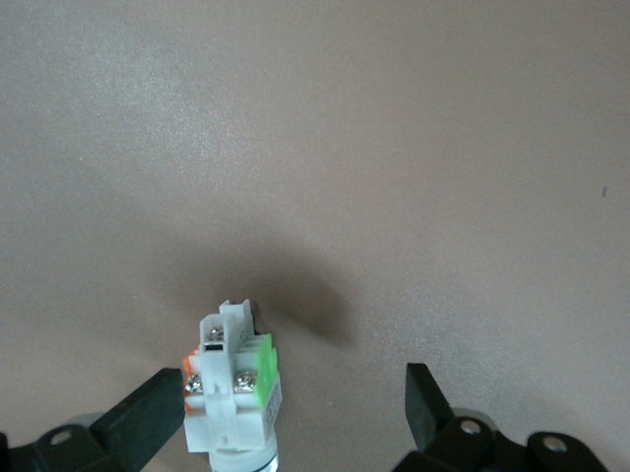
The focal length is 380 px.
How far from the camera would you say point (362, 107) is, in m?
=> Point (362, 107) sits about 0.175 meters away.
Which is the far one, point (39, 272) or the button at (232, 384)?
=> I think point (39, 272).
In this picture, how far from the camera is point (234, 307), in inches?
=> Point (234, 307) sits about 6.3 inches away.
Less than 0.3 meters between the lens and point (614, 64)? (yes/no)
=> Yes.
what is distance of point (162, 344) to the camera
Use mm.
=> I'd estimate 171 millimeters.
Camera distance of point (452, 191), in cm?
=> Depth: 18.3 centimeters.
